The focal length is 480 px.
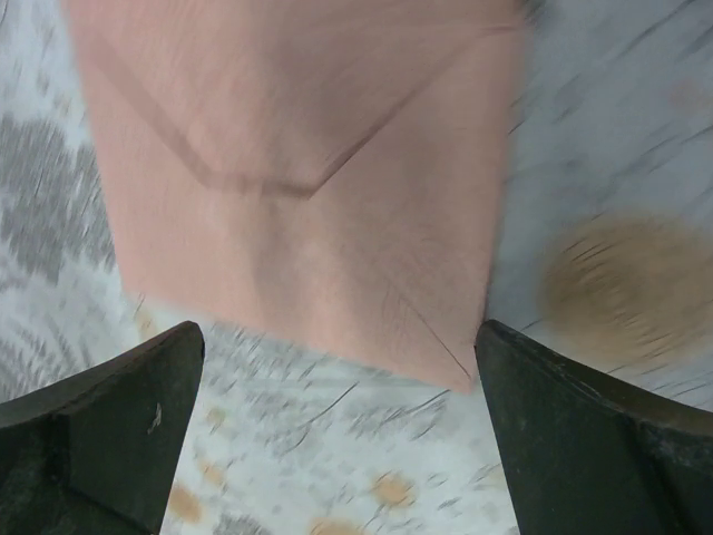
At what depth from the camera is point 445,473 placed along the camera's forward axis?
17.9 cm

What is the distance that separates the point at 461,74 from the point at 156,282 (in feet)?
0.506

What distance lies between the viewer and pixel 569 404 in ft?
0.293

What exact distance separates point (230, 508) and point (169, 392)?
162mm

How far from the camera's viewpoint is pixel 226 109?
16.5 centimetres

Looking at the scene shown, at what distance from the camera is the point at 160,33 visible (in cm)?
16.6

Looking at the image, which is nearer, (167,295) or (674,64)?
(674,64)

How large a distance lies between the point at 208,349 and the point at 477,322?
4.76 inches

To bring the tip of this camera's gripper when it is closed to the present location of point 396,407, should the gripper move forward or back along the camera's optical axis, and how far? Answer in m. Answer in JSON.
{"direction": "forward", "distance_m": 0.030}

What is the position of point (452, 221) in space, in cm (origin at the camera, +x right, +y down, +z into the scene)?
(2.9, -1.4, 14.5)

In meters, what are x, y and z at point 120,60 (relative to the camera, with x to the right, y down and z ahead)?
(-0.088, -0.077, 0.177)

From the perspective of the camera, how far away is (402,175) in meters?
0.147

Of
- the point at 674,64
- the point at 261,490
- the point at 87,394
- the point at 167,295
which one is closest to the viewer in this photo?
the point at 87,394

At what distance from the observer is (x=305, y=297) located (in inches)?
7.03

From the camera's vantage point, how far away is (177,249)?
0.199 m

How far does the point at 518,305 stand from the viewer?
0.146 m

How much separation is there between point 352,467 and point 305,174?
12.1 cm

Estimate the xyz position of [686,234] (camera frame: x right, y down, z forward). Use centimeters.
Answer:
(8.2, -0.8, 12.1)

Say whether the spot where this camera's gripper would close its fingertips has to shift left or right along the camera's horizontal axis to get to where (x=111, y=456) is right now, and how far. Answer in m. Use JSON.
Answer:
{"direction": "left", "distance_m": 0.041}

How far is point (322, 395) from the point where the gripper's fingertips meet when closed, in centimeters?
5.4

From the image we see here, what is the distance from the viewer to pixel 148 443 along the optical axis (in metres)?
0.105

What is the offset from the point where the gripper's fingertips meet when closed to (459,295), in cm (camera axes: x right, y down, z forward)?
(3.8, -1.1, 0.4)

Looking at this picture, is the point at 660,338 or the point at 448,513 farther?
the point at 448,513

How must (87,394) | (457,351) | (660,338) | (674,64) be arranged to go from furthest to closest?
1. (457,351)
2. (660,338)
3. (674,64)
4. (87,394)

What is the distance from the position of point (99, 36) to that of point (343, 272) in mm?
128

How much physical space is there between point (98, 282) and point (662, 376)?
0.232 m

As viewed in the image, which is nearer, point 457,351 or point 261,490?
point 457,351
